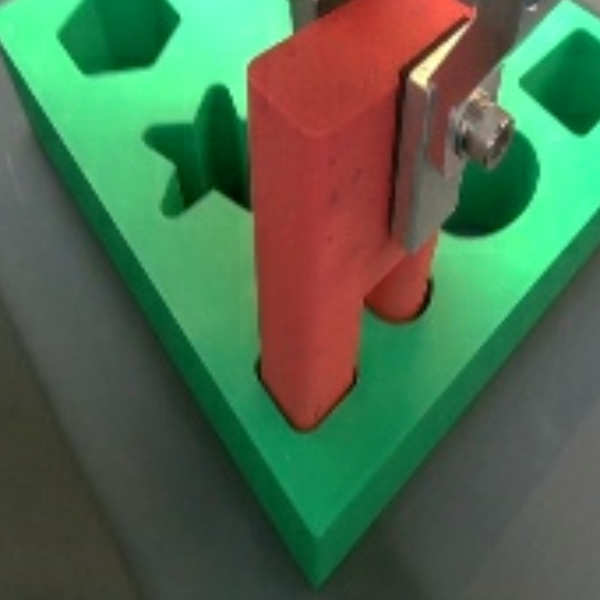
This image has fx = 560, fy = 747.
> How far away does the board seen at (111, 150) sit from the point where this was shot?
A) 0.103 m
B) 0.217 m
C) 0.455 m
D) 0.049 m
B
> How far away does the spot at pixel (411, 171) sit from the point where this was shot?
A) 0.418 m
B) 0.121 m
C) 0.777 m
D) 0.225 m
B
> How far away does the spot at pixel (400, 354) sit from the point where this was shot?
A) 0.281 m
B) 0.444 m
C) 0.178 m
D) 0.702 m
C
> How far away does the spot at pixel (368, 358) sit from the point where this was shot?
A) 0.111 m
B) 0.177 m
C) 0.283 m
B
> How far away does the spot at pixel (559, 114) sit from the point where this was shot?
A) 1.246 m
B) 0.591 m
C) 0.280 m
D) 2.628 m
C
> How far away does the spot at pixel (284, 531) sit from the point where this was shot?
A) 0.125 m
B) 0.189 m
B
